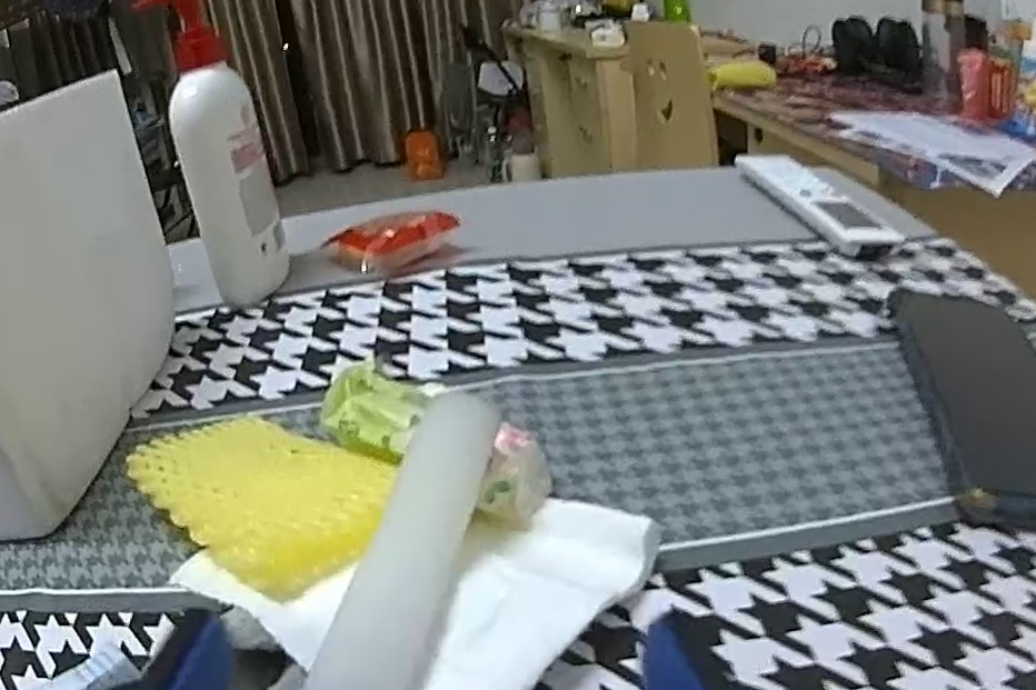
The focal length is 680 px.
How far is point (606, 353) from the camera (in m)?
0.297
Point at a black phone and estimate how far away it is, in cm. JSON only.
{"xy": [1017, 451], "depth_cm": 18.2}
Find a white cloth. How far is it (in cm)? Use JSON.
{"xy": [529, 592], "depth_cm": 17.5}
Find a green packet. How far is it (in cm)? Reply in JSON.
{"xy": [375, 411], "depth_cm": 21.5}
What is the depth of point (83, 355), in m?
0.273
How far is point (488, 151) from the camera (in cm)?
304.7
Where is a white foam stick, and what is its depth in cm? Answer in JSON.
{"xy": [362, 688], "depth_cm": 14.6}
